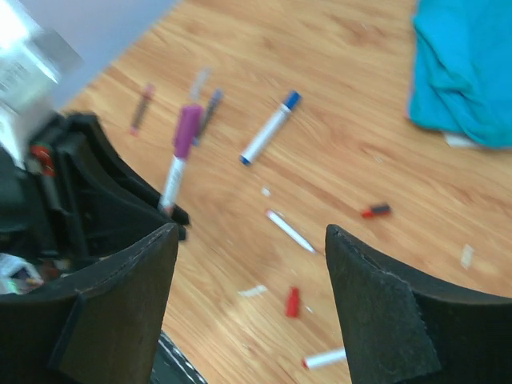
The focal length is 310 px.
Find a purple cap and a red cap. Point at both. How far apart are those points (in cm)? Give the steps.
Purple cap: pixel (190, 116), depth: about 21.8 cm
Red cap: pixel (292, 306), depth: about 35.8 cm
Difference across the image: about 20.5 cm
Depth difference = 35.8 - 21.8 = 14.0 cm
Distance = sqrt(difference across the image^2 + depth difference^2) = sqrt(20.5^2 + 14.0^2) = 24.8 cm
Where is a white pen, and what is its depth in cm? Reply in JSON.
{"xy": [278, 119], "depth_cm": 47.6}
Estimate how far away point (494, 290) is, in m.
0.327
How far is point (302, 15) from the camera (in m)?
0.587
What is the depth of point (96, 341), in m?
0.074
